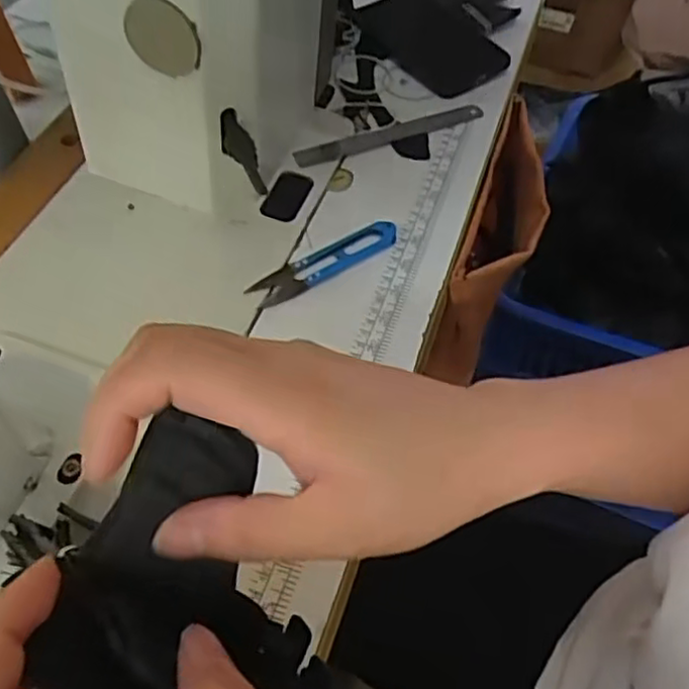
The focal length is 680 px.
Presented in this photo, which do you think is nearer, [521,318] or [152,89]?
[152,89]

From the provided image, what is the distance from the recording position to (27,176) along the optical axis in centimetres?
52.8

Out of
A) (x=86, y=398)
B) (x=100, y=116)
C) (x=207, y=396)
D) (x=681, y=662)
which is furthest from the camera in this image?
(x=100, y=116)

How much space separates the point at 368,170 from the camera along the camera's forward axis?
543mm

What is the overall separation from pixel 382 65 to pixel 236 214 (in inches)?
9.01

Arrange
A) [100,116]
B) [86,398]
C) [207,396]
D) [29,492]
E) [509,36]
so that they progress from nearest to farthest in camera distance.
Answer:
[207,396] → [29,492] → [86,398] → [100,116] → [509,36]

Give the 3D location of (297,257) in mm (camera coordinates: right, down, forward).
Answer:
(-34, -62, 488)

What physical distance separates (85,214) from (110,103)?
86 millimetres

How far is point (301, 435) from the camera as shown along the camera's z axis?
0.199m

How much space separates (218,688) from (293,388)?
0.081m

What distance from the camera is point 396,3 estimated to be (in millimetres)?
643

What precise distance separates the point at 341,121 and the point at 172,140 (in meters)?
0.173

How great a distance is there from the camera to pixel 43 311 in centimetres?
43.8

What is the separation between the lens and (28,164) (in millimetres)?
535

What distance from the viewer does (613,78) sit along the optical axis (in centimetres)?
163.2

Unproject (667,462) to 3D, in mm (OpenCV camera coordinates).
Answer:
(131, 48, 278)

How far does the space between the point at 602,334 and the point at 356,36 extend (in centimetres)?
36.7

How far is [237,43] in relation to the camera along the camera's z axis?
0.417 meters

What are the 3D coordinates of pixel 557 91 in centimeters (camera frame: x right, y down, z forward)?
(50.9, -60.6, 163.7)

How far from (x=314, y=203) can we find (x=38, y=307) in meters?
0.211

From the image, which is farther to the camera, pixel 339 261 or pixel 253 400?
pixel 339 261

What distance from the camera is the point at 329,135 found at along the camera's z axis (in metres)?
0.573

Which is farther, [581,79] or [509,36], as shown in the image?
[581,79]
